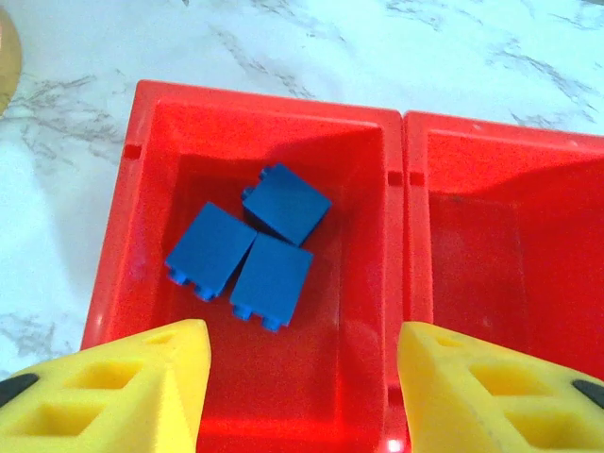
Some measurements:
If you read the image row by row starting at the bottom edge, which of the blue lego seen at (286, 208) or the blue brick seen at (269, 285) comes up first? -> the blue brick
Reading the image line by line, starting at the top like a page of text, which of the blue brick seen at (269, 285) or the blue lego seen at (286, 208) comes later? -> the blue brick
